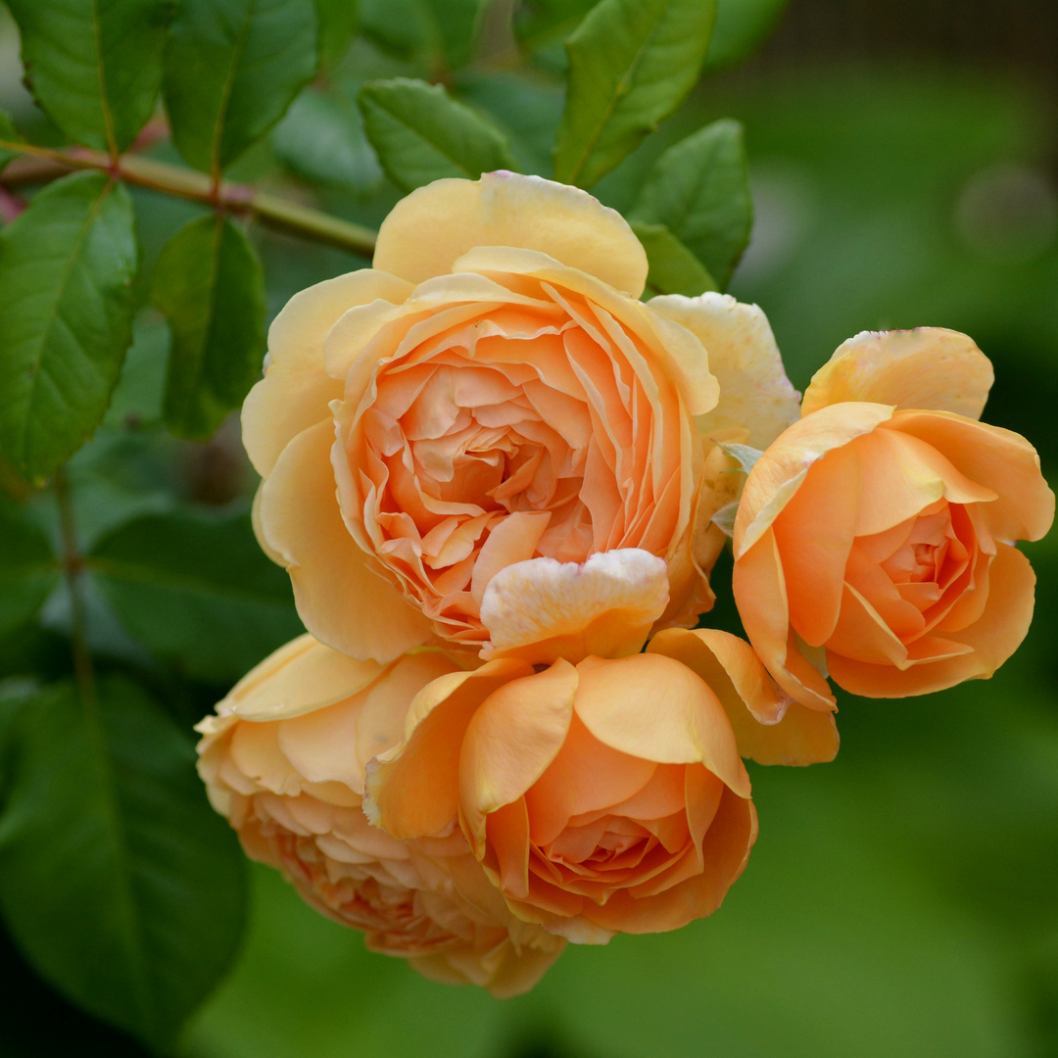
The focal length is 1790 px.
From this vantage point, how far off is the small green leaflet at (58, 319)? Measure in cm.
~28.9 centimeters
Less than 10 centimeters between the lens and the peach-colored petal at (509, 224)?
no
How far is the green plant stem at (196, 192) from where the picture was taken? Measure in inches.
~12.3 inches
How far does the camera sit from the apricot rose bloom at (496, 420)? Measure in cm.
~26.3 centimeters
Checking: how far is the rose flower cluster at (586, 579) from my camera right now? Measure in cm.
~24.6 centimeters
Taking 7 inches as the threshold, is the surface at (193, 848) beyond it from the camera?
yes
